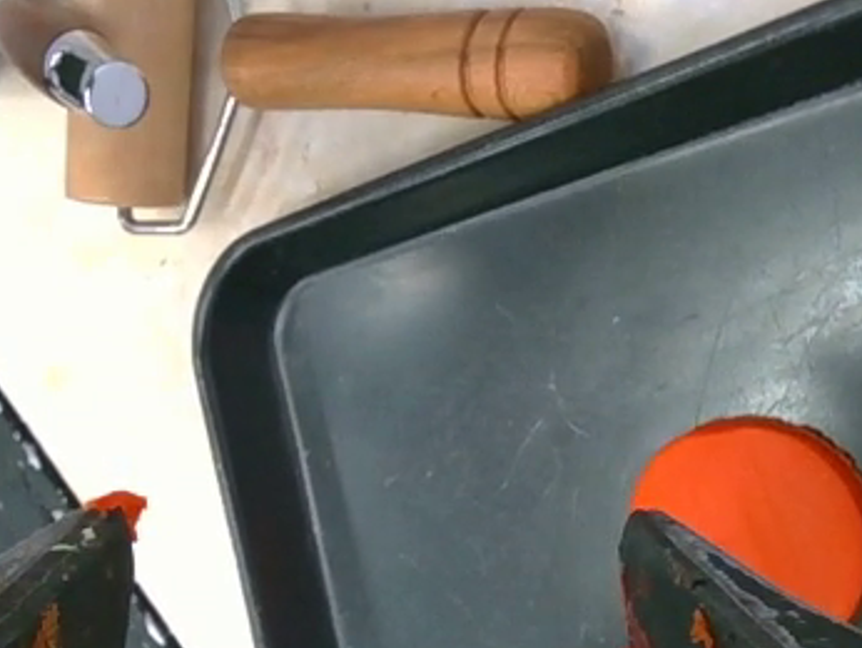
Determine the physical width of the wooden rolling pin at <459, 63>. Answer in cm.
2.5
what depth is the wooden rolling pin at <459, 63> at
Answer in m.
0.280
